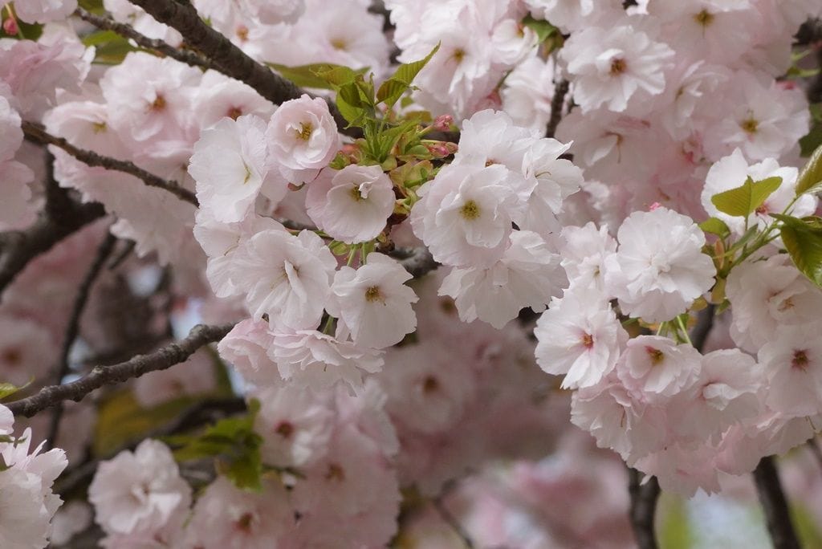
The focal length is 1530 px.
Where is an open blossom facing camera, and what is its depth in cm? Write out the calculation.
Position in the image: (658, 265)
Opposite edges: (644, 319), (673, 211)
Apparent size = sqrt((673 - 644)^2 + (319 - 211)^2) = 112 px
True size ≈ 4.6 cm
Depth = focal length * true size / apparent size = 1530 * 4.6 / 112 = 62.8 cm
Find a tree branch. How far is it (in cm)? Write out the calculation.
Position in the image: (120, 372)
Opposite edges: (11, 411), (232, 327)
Apparent size = sqrt((232 - 11)^2 + (411 - 327)^2) = 236 px
True size ≈ 10.4 cm
Depth = focal length * true size / apparent size = 1530 * 10.4 / 236 = 67.4 cm
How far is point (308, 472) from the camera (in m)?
0.884
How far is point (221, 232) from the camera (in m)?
0.622
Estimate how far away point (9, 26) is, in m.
0.736
